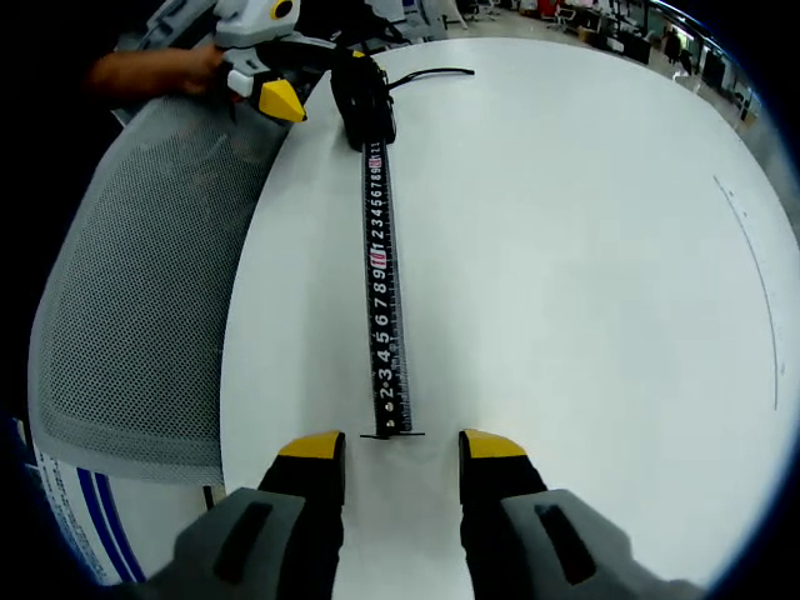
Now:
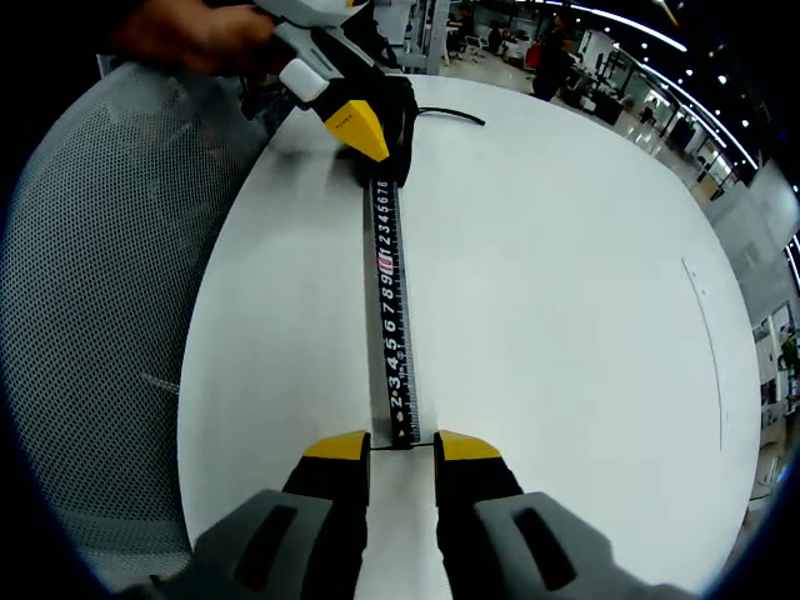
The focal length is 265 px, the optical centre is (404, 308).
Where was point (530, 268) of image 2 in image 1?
[518, 190]
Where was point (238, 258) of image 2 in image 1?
[270, 228]
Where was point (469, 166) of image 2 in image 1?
[460, 115]
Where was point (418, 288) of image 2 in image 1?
[405, 221]
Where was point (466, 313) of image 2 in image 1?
[449, 235]
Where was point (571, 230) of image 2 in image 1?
[570, 152]
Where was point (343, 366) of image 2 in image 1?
[342, 291]
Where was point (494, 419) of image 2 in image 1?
[475, 330]
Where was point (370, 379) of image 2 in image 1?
[363, 298]
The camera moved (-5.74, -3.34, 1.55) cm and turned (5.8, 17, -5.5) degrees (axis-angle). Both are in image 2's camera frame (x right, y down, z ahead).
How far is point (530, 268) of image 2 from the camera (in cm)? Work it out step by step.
Match in image 1: (518, 190)
Lens distortion: too large to triangulate
Estimated depth ≈ 18.2 cm
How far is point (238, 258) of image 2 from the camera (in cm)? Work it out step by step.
Match in image 1: (270, 228)
Lens distortion: too large to triangulate
Estimated depth ≈ 16.8 cm
